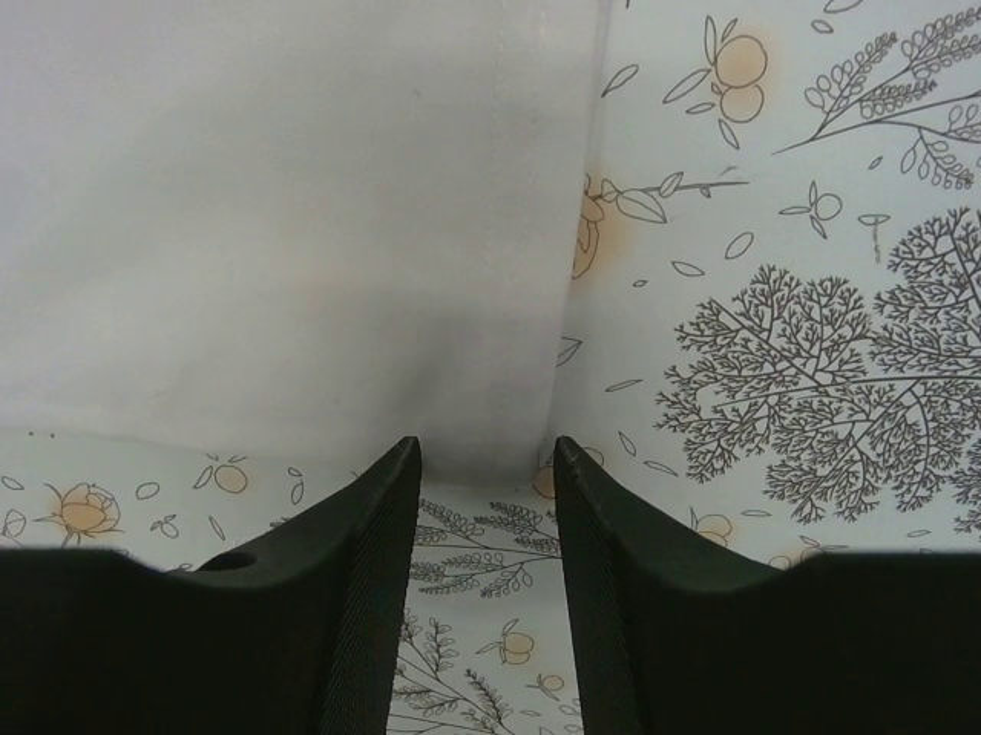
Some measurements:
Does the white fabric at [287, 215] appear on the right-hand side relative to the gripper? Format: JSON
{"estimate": false}
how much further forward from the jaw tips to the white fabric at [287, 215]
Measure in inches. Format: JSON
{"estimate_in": 1.3}
